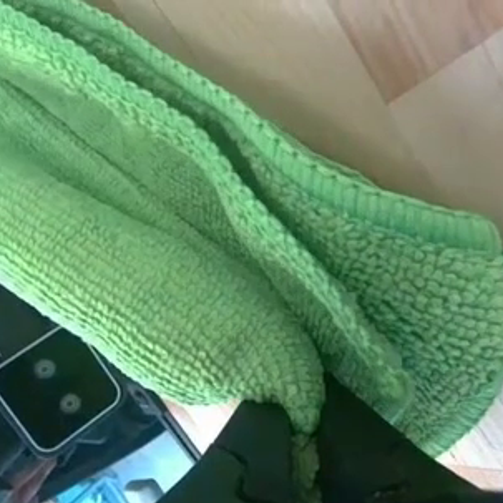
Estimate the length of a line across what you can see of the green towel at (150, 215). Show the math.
True size ≈ 5.4 cm
Opposite edges: (84, 337), (219, 88)
Apparent size = √((219 − 84)² + (337 − 88)²) = 283 px
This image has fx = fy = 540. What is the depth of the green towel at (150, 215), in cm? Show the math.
Depth = focal length × true size / apparent size = 540 × 5.4 / 283 = 10.3 cm
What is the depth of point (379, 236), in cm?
9.0
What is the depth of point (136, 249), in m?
0.11
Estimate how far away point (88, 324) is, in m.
0.10
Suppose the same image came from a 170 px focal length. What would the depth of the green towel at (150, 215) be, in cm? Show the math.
Depth = focal length × true size / apparent size = 170 × 5.4 / 283 = 3.2 cm
